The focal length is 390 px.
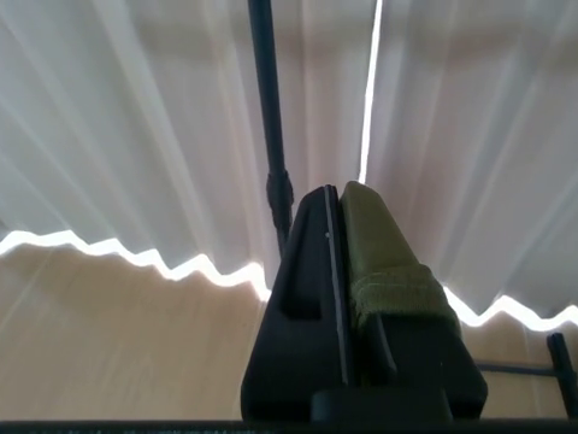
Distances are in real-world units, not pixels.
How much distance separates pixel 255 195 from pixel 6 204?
0.94m

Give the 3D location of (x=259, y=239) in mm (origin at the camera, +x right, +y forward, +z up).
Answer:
(-87, 1176, -66)

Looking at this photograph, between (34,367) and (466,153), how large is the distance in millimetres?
1366

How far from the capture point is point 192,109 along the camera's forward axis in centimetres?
79.3

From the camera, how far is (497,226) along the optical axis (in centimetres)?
85.4

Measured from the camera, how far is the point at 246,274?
53.80 inches

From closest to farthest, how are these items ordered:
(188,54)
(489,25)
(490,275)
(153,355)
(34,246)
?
1. (489,25)
2. (188,54)
3. (490,275)
4. (153,355)
5. (34,246)

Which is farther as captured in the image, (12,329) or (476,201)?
(12,329)

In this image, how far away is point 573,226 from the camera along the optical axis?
31.95 inches

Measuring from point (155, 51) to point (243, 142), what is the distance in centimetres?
23.9

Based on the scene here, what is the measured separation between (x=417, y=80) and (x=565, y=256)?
0.60m

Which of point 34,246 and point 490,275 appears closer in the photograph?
point 490,275

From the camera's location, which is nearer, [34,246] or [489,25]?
[489,25]

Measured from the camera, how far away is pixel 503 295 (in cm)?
108.6

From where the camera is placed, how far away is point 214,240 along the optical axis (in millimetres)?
1191

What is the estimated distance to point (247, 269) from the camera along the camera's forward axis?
1362mm

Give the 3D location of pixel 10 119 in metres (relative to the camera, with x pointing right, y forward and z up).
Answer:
(-0.645, 0.950, 0.225)

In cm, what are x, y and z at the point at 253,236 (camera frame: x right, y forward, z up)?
(-10.5, 118.3, -5.9)

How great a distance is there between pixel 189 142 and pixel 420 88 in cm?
48.9

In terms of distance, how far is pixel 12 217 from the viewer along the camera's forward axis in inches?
56.59

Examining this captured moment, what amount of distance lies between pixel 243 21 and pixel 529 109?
0.48 metres

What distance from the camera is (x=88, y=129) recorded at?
89.0 centimetres

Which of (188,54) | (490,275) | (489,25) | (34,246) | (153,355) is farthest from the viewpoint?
(34,246)
